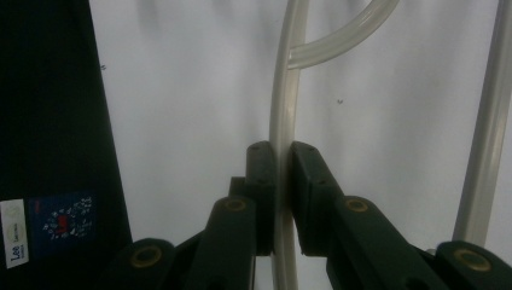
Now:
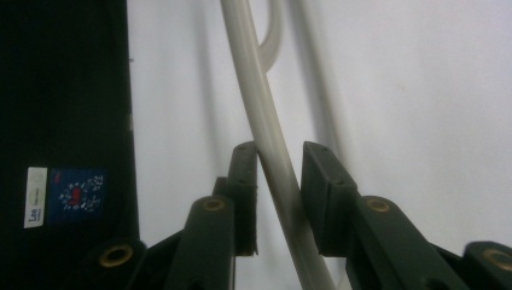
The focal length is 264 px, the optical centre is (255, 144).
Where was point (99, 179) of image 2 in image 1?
[87, 201]
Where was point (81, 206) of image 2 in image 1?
[71, 232]
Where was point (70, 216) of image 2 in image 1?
[60, 245]
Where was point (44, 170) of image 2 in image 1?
[19, 202]
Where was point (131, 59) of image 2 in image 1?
[102, 66]
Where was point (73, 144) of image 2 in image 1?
[50, 166]
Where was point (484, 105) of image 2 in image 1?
out of view
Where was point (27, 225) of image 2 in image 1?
[10, 265]
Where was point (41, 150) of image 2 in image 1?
[13, 179]
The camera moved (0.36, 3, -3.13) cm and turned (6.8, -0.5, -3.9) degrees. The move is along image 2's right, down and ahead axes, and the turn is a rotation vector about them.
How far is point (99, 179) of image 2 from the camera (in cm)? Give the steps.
Same point in image 1: (87, 201)
Lens distortion: small
With the camera's turn undone = (87, 201) rotated by (-6.8, 0.5, 3.9) degrees = (80, 222)
Parallax in y = 222 - 179 = 43 px
Pixels from centre = 222 - 144 = 78 px
Depth = (focal length × move down - pixels from centre × move ahead) / parallax = (264 × 3 - 78 × (-3.13)) / 43 = (792 - (-244.14)) / 43 = 1036.14 / 43 = 24.1 cm
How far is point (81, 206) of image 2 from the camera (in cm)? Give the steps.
Same point in image 1: (71, 232)
Lens distortion: small
With the camera's turn undone = (71, 232) rotated by (-6.8, 0.5, 3.9) degrees = (59, 254)
Parallax in y = 254 - 206 = 48 px
Pixels from centre = 254 - 144 = 110 px
Depth = (focal length × move down - pixels from centre × move ahead) / parallax = (264 × 3 - 110 × (-3.13)) / 48 = (792 - (-344.3)) / 48 = 1136.3 / 48 = 23.7 cm
